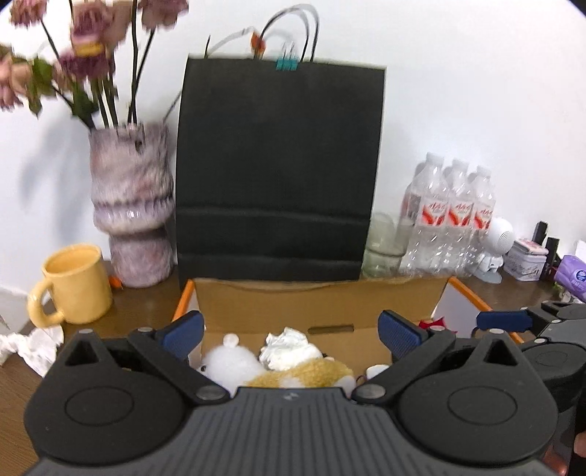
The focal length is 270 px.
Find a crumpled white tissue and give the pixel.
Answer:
(289, 348)

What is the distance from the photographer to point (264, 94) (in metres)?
0.296

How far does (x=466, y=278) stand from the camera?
486 millimetres

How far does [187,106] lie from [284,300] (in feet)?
0.858

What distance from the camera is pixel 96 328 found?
0.278 meters

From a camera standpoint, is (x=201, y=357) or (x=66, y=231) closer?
(x=201, y=357)

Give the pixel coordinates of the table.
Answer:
(21,400)

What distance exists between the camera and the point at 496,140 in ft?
1.412

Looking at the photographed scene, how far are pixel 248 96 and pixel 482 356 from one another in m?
0.335

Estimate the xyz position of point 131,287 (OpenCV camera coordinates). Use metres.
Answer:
(-0.253, 0.065, 0.376)

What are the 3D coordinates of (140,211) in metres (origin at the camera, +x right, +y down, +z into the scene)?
(-0.204, -0.047, 0.328)

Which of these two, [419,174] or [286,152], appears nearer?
[286,152]

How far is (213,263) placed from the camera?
1.186 ft

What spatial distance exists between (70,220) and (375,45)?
0.672 meters

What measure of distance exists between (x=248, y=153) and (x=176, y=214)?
0.395 feet

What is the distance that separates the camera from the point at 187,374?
0.217ft

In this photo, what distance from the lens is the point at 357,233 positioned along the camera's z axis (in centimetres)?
35.8

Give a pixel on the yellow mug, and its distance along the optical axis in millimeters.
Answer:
[75, 289], 261 millimeters

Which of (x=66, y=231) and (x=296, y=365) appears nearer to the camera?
(x=296, y=365)

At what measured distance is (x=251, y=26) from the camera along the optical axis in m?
0.335
